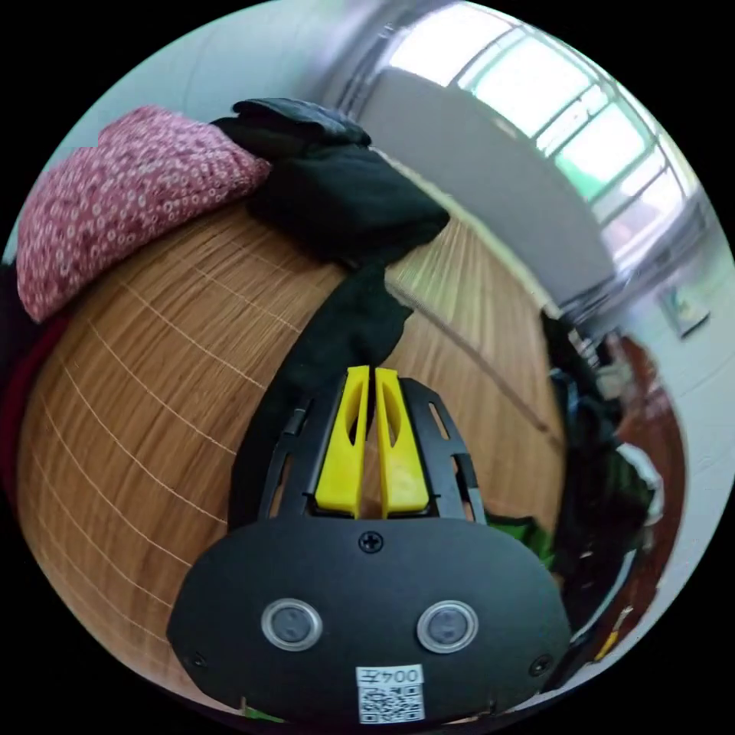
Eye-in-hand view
[request] What's the camera's distance to the spot at (x=392, y=569)? Reply in plain English.
[reply] About 1.6 inches from the camera.
[request] Is it the case that the spot at (x=334, y=270) is closer to the camera than the spot at (x=429, y=243)?
[reply] yes
[request] So which is further, the spot at (x=358, y=227) or the spot at (x=240, y=390)? Reply in plain English.
[reply] The spot at (x=358, y=227) is deeper.
[request] Which one is more distant from the lens: the spot at (x=231, y=253) or the spot at (x=487, y=333)? Reply in plain English.
[reply] That would be the spot at (x=487, y=333).
[request] Between the spot at (x=392, y=569) and the spot at (x=231, y=253), what's the distance? Reply in plain English.
[reply] It's about 14.6 inches.
